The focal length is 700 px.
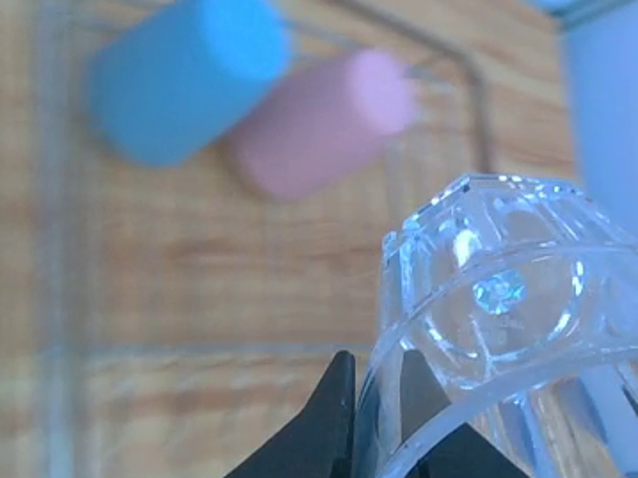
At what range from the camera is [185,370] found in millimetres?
436

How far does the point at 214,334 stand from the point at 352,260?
0.468 feet

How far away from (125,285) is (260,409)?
122mm

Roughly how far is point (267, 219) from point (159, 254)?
9.2 centimetres

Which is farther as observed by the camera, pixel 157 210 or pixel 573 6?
pixel 573 6

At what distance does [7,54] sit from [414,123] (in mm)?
350

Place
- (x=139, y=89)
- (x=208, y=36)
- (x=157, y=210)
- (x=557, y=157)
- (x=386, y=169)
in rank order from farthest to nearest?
1. (x=557, y=157)
2. (x=386, y=169)
3. (x=157, y=210)
4. (x=139, y=89)
5. (x=208, y=36)

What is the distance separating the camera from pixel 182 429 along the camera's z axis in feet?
1.398

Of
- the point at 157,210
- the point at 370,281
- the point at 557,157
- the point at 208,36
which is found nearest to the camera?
the point at 208,36

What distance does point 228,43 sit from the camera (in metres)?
0.346

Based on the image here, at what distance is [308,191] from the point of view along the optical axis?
1.540 ft

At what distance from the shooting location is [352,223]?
0.562 metres

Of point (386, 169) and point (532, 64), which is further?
point (532, 64)

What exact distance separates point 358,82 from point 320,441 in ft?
1.065

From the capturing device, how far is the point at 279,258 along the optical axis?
50.6cm

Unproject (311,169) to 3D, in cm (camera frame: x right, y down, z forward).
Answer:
(-0.4, -4.3, 44.1)

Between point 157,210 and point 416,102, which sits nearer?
point 157,210

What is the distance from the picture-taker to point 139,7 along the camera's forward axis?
480 millimetres

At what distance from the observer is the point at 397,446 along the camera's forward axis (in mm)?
93

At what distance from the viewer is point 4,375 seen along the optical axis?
0.371 metres

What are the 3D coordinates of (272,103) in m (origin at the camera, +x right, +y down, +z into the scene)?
(-0.027, -0.083, 0.438)

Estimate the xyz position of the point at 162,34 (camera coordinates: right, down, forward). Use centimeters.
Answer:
(-7.7, -10.1, 36.0)

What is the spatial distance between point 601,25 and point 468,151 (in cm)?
35.0
